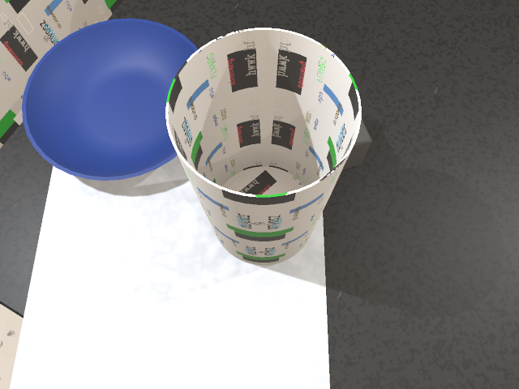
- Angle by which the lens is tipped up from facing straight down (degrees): 21°
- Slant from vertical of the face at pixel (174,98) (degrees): 1°
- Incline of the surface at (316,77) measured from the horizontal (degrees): 89°
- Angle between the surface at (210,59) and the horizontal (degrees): 89°
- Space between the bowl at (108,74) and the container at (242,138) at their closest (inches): 1.3 inches
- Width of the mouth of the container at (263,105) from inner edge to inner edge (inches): 3.4 inches
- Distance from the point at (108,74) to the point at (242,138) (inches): 6.4 inches
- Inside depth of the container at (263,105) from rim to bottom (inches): 6.1 inches
